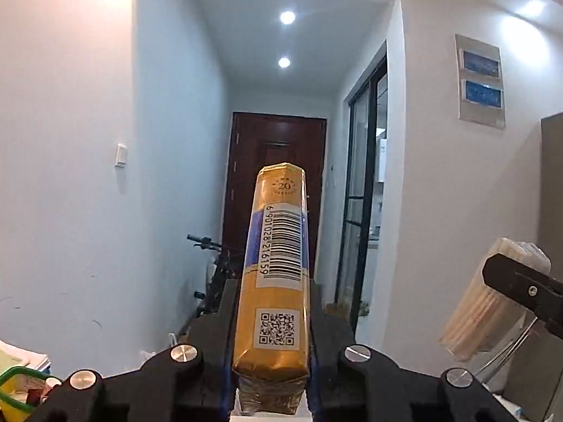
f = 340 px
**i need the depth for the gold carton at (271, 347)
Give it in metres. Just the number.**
0.078

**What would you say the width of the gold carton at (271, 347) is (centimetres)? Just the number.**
1.9

